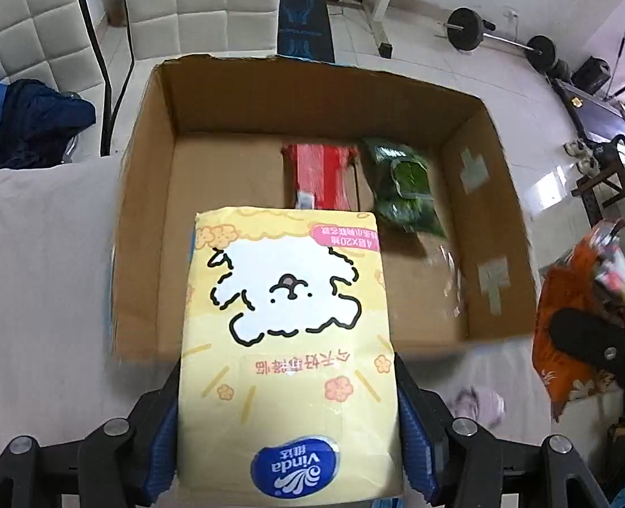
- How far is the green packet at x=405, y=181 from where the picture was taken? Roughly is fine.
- approximately 34 centimeters
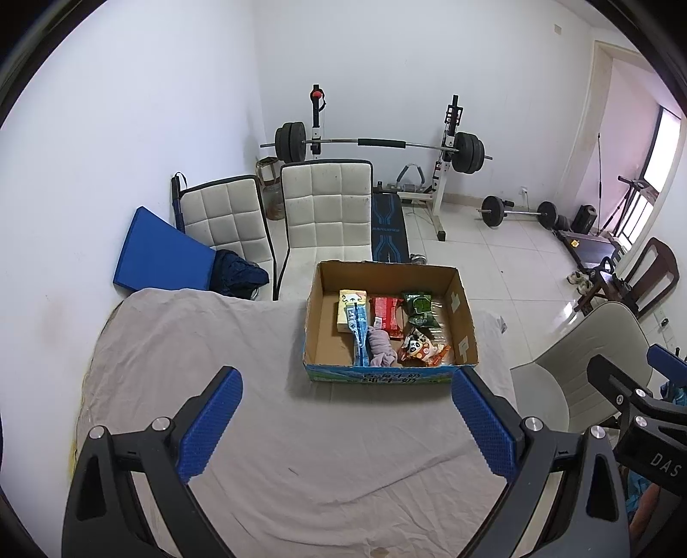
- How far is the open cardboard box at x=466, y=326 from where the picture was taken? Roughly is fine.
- approximately 52 centimeters
